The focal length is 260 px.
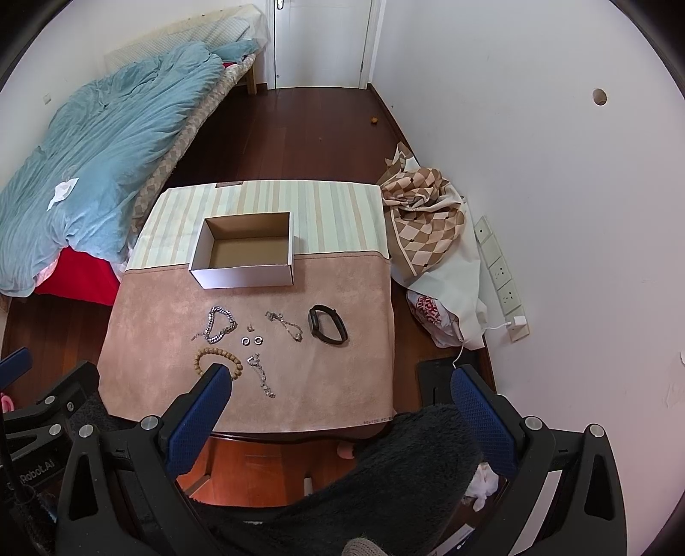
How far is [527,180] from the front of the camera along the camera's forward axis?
0.577 metres

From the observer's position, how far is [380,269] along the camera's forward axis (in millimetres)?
514

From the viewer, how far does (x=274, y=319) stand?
0.445m

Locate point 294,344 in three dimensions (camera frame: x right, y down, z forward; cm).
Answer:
(-7.7, 9.0, 42.9)

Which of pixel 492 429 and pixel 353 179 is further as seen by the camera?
pixel 353 179

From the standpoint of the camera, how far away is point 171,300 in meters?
0.440

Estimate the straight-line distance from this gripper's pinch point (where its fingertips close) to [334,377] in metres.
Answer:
0.300

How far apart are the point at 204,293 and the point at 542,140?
0.914 metres

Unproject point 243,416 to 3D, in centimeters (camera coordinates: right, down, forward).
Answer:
(-15.4, 20.0, 36.5)

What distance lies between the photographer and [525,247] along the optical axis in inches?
24.89

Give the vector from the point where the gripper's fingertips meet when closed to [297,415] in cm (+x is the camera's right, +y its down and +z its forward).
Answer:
(-6.8, 15.9, 24.7)

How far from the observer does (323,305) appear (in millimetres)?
451

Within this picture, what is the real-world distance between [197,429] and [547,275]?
782mm

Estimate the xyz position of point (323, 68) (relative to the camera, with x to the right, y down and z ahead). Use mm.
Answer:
(-154, -2023, 1760)

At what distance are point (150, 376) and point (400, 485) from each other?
1.461 feet

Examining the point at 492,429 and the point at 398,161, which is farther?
the point at 398,161

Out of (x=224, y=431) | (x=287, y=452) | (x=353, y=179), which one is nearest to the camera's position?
(x=224, y=431)

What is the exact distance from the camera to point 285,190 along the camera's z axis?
0.593m

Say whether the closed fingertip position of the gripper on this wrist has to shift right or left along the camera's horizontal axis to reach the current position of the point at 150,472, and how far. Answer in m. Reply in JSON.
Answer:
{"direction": "left", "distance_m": 0.051}

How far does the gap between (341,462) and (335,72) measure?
2785 millimetres

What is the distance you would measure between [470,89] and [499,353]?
3.272 ft

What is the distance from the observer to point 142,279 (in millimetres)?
452

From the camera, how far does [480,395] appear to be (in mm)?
83

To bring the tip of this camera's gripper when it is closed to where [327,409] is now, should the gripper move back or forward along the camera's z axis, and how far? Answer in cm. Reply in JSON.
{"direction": "forward", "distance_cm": 25.6}

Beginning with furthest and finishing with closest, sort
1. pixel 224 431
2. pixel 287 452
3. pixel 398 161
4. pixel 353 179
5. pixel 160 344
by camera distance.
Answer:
pixel 353 179, pixel 398 161, pixel 287 452, pixel 160 344, pixel 224 431

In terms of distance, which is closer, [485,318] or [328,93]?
[485,318]

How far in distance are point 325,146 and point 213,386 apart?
1.628 meters
